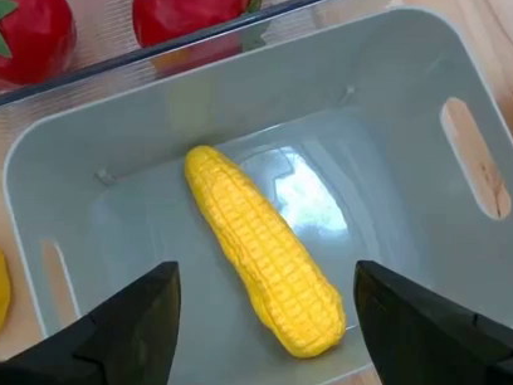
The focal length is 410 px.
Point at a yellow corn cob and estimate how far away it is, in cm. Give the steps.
Location: (296, 301)
Edges: (187, 156), (329, 346)
Size in the image = √((329 − 187)² + (346 − 156)²) = 237 px
Actual size ≈ 11.8 cm
Depth = focal length × actual size ÷ size in the image = 410 × 11.8 ÷ 237 = 20.4 cm
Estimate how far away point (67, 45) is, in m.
0.213
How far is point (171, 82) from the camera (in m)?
0.161
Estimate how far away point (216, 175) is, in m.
0.206
